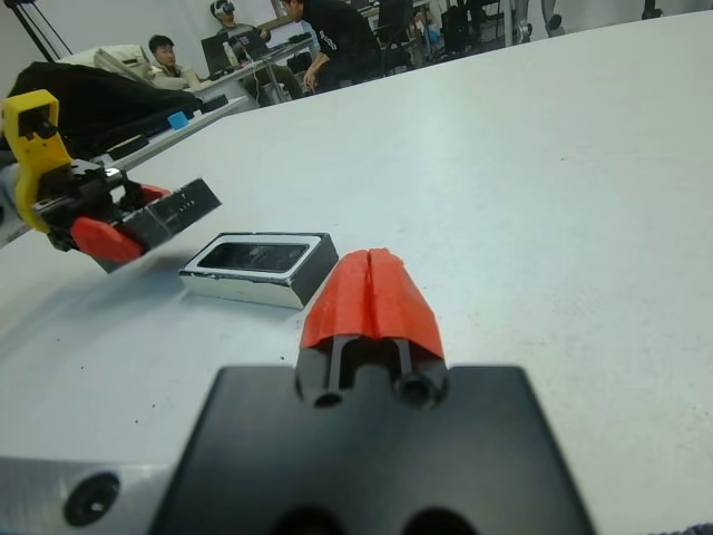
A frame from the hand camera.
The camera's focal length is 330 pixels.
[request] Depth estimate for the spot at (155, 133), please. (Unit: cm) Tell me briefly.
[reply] The z-distance from the camera to the spot at (155, 133) is 96.5 centimetres.
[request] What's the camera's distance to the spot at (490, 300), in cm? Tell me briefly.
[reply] From where the picture was taken, the spot at (490, 300) is about 15.6 centimetres away.
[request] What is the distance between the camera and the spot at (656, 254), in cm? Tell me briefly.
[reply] From the viewpoint of this photo, the spot at (656, 254) is 14.7 centimetres away.
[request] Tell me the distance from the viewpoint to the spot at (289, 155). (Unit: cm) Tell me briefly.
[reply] Measured from the camera, the spot at (289, 155) is 45.1 centimetres away.
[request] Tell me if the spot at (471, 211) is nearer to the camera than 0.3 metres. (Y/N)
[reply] Y
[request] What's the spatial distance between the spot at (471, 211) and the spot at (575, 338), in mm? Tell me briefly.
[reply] Measured point to point, the spot at (471, 211) and the spot at (575, 338) are 115 millimetres apart.
